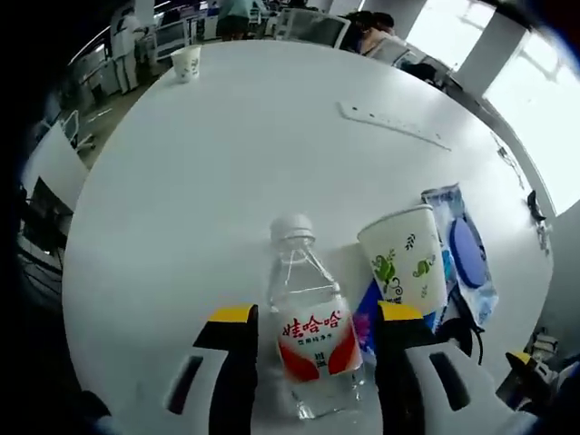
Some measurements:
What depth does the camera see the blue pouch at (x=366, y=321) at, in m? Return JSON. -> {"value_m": 0.138}
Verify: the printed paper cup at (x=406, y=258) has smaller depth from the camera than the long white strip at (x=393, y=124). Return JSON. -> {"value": true}
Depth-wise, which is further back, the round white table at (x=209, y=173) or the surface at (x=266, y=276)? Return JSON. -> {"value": "round white table at (x=209, y=173)"}
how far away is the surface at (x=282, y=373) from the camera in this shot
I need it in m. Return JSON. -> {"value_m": 0.121}
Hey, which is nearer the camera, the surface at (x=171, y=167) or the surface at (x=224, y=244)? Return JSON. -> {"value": "surface at (x=224, y=244)"}
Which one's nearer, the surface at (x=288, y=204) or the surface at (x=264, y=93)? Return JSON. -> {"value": "surface at (x=288, y=204)"}
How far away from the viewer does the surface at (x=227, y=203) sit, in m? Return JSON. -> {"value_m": 0.185}
